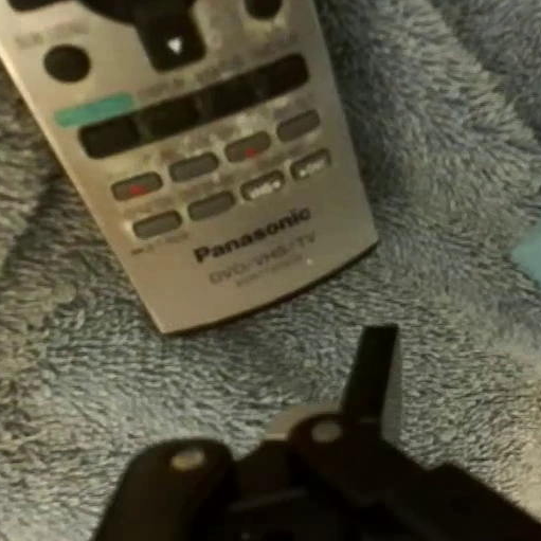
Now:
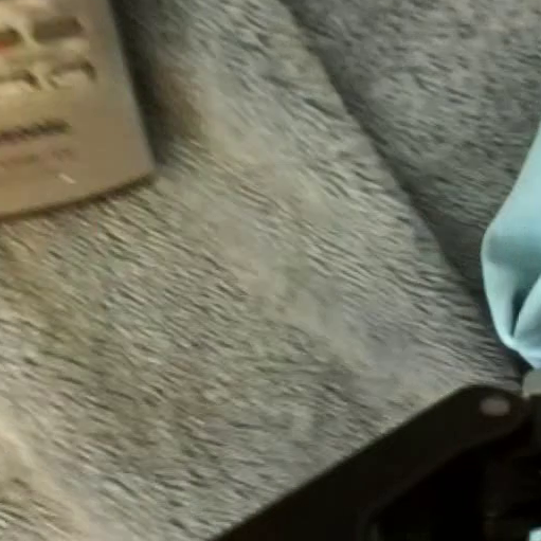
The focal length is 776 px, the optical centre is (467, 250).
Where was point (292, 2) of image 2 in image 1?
[473, 47]
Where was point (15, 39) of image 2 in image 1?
[265, 142]
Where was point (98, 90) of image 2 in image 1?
[333, 173]
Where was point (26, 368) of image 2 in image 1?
hidden
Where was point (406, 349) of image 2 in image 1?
out of view
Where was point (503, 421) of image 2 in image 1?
on the gripper
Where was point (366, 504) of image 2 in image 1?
on the gripper
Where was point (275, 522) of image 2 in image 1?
on the gripper
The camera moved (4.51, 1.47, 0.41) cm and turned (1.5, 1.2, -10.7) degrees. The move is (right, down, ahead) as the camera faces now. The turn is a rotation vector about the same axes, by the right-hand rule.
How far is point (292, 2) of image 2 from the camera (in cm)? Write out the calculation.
Match in image 1: (473, 47)
Lens distortion: small
Corrected for the turn = (473, 47) rotated by (-1.5, -1.2, 10.7) degrees = (492, 72)
Parallax in x = 492 - 292 = 200 px
Pixels from centre = 492 - 467 = 25 px
Depth = (focal length * move right - pixels from centre * move ahead) / parallax = (776 * 4.51 - 25 * 0.41) / 200 = (3499.76 - 10.25) / 200 = 3489.51 / 200 = 17.4 cm
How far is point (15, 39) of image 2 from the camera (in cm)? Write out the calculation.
Match in image 1: (265, 142)
Lens distortion: small
Corrected for the turn = (265, 142) rotated by (-1.5, -1.2, 10.7) degrees = (270, 125)
Parallax in x = 270 - 15 = 255 px
Pixels from centre = 270 - 467 = -197 px
Depth = (focal length * move right - pixels from centre * move ahead) / parallax = (776 * 4.51 - (-197) * 0.41) / 255 = (3499.76 - (-80.77)) / 255 = 3580.53 / 255 = 14.0 cm
